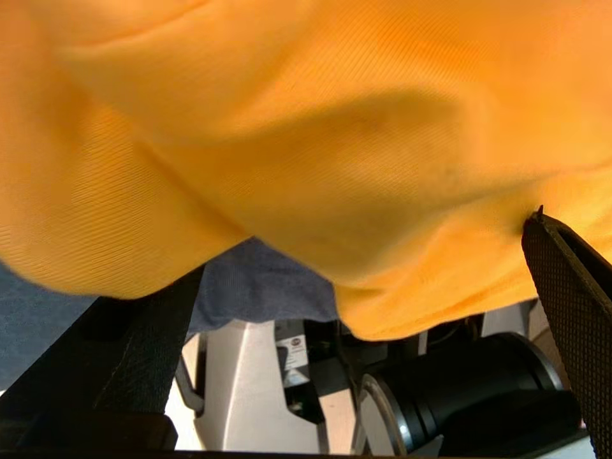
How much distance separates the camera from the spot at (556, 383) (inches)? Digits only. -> 14
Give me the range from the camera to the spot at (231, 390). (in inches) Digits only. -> 21
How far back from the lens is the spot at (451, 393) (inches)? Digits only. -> 14
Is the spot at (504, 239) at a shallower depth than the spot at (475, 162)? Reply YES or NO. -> NO.
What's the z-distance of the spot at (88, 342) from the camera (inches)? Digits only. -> 3
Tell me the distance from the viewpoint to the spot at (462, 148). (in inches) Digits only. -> 3
